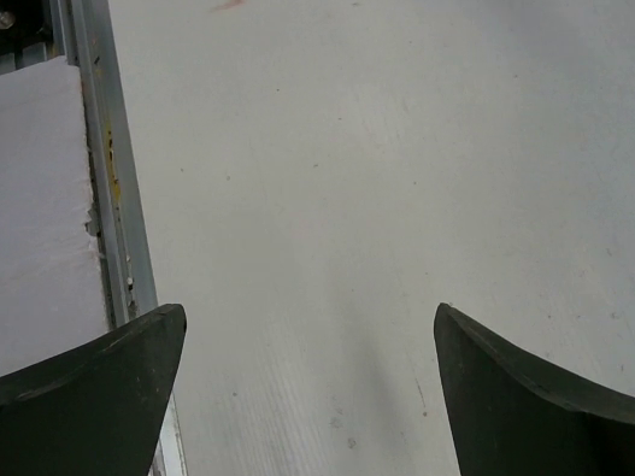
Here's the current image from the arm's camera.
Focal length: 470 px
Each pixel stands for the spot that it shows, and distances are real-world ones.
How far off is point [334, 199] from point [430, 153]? 3.0 inches
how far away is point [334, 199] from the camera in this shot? 13.2 inches
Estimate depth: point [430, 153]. 13.2 inches
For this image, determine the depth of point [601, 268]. 11.5 inches
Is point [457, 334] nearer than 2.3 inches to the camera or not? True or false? false
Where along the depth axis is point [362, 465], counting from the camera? 10.9 inches
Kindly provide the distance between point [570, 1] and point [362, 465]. 14.3 inches
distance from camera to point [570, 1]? 14.1 inches
